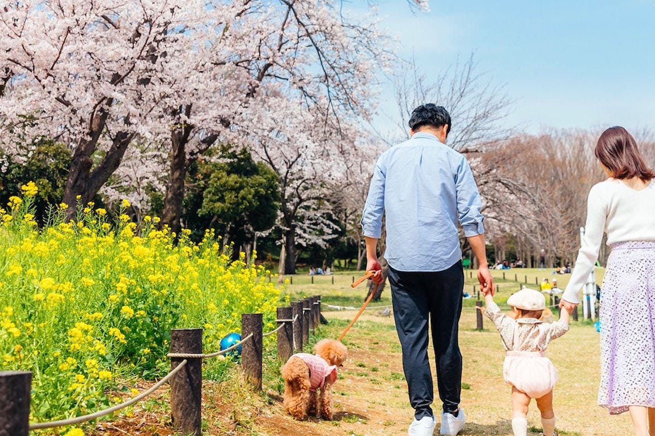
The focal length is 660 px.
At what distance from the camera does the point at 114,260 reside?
4.54 m

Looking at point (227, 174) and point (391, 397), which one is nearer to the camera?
point (391, 397)

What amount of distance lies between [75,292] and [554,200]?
1222 inches

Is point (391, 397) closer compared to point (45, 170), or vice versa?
point (391, 397)

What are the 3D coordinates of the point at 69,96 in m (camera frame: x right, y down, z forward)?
(-4.41, -2.08, 11.39)

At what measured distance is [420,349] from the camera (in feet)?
13.4

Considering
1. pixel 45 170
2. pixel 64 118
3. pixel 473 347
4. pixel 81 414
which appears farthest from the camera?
pixel 45 170

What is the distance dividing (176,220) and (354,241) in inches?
1242

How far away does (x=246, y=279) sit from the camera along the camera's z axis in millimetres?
6948

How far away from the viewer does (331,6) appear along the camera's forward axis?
14610 mm

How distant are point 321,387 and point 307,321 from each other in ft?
12.6

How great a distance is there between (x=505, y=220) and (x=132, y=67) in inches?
545

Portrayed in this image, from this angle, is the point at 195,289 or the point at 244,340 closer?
the point at 244,340

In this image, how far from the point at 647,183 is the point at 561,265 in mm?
48321

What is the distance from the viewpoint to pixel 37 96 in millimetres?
11745

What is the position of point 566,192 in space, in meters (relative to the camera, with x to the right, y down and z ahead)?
(11.97, -1.27, 32.81)

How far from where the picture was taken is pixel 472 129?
65.3ft

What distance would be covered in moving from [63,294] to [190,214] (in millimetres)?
27752

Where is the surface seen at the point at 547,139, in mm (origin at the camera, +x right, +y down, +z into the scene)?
(11523, -4126, 34341)

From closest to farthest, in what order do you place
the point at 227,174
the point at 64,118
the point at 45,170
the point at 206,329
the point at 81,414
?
the point at 81,414 < the point at 206,329 < the point at 64,118 < the point at 45,170 < the point at 227,174

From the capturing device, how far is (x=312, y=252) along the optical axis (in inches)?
1730

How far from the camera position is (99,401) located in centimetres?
298

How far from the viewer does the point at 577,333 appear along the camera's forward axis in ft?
40.6
